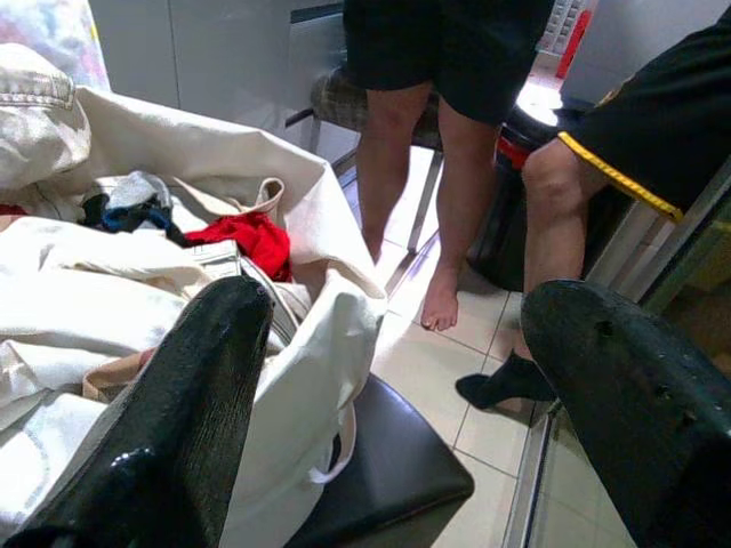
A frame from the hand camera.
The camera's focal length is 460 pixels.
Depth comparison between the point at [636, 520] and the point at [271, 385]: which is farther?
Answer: The point at [271, 385]
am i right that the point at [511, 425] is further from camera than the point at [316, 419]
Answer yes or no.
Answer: Yes
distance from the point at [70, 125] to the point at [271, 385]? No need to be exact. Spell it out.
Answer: Three hundred eleven millimetres
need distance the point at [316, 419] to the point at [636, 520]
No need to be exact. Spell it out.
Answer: Two hundred fifty millimetres
